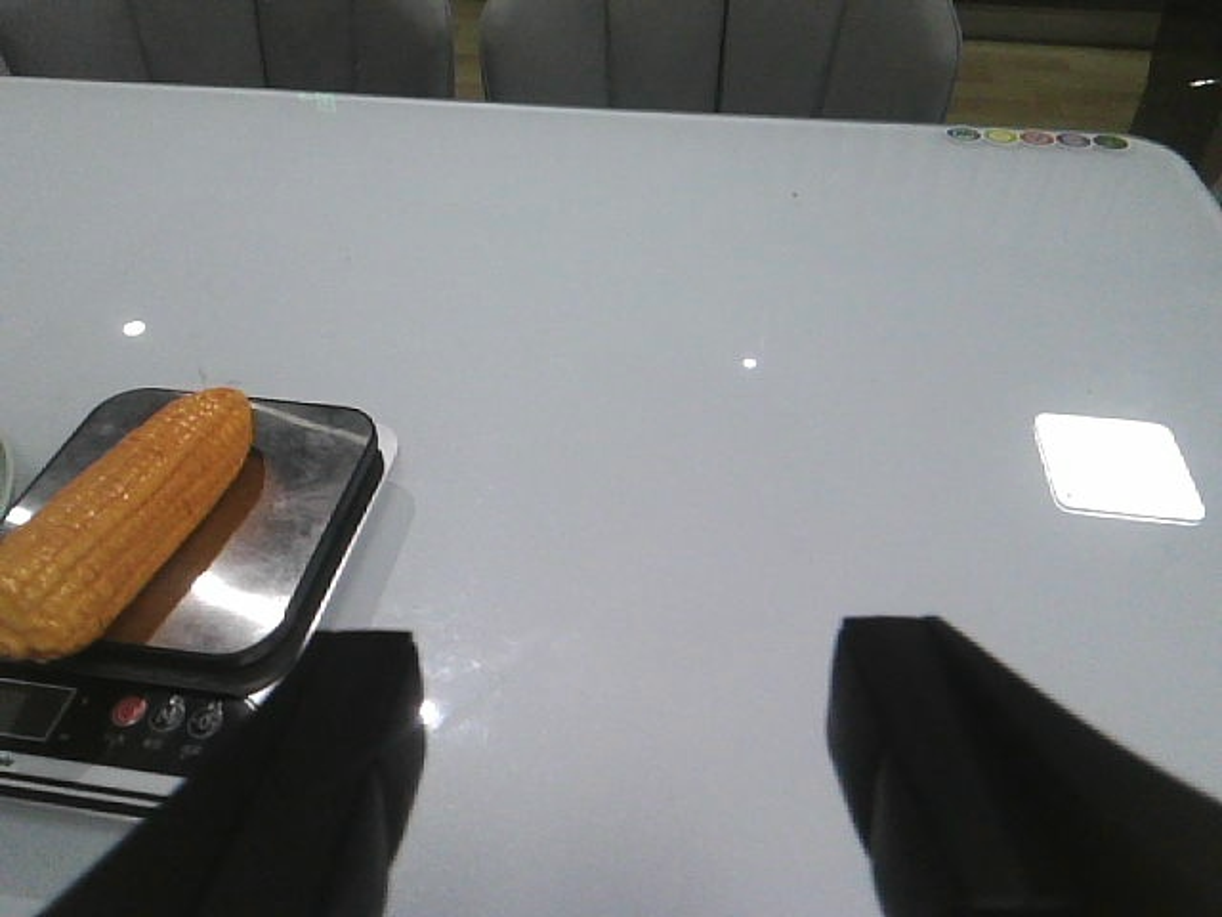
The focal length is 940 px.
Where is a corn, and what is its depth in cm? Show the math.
Location: (79, 562)
Opposite edges: (80, 475), (158, 567)
Size in the image = √((158 − 80)² + (567 − 475)²) = 121 px
True size ≈ 4.4 cm
Distance = focal length × true size ÷ size in the image = 940 × 4.4 ÷ 121 = 34.2 cm
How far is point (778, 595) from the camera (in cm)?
40.7
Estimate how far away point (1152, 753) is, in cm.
35.1
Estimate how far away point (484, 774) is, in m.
0.34
